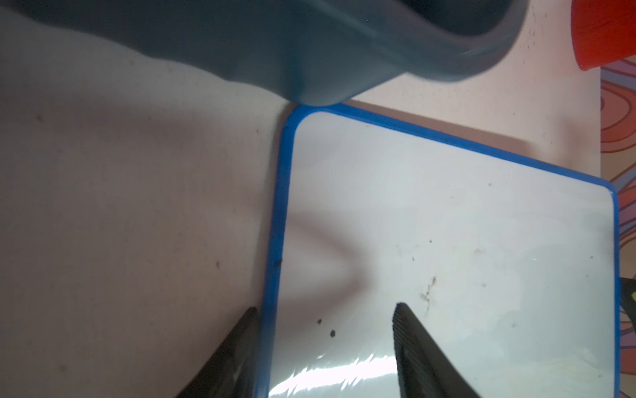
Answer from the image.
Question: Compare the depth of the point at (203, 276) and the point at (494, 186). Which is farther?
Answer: point at (494, 186)

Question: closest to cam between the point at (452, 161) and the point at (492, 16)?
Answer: point at (492, 16)

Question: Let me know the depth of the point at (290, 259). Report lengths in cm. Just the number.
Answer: 10.5

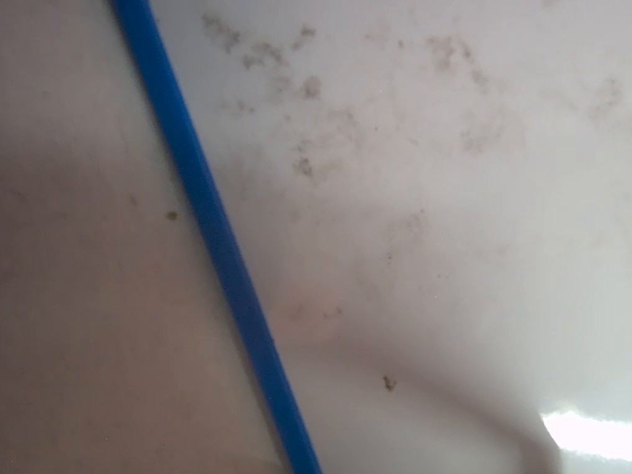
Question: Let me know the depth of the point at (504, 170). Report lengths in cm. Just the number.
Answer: 7.6

